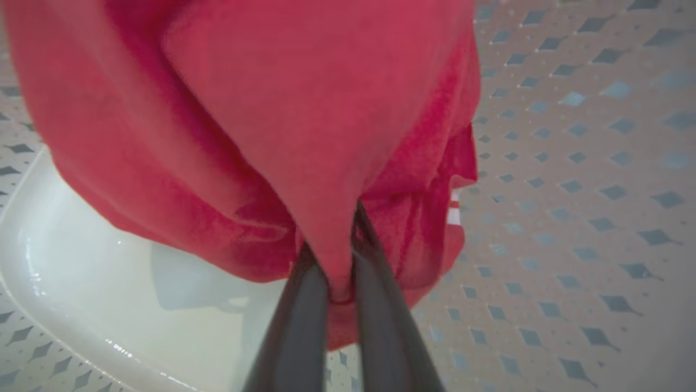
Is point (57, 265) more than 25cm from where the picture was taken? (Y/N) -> N
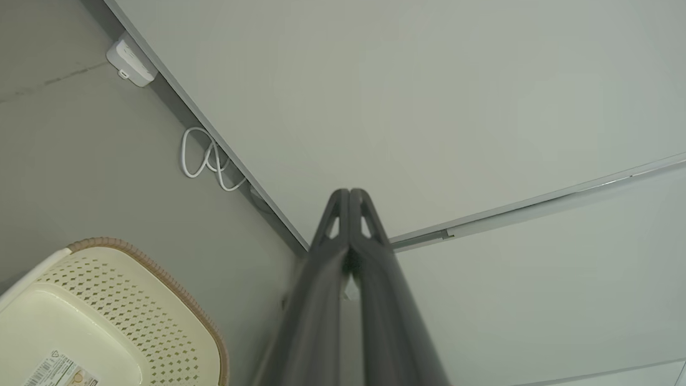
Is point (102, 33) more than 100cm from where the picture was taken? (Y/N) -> N
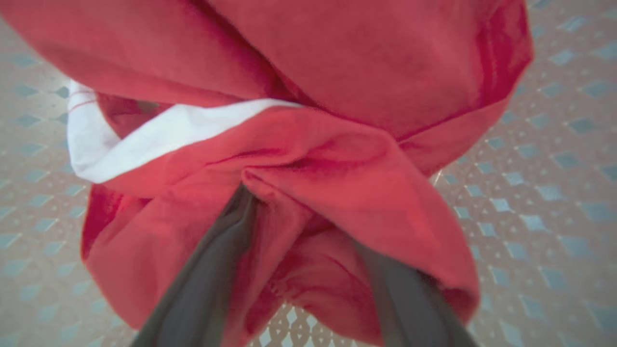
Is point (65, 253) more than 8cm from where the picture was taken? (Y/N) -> Y
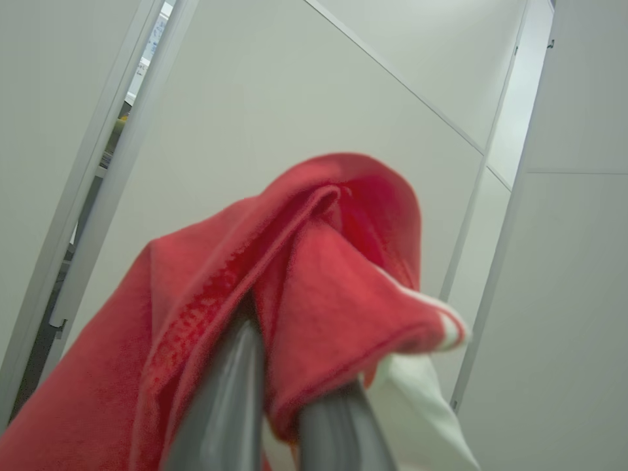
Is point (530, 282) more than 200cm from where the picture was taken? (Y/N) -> N
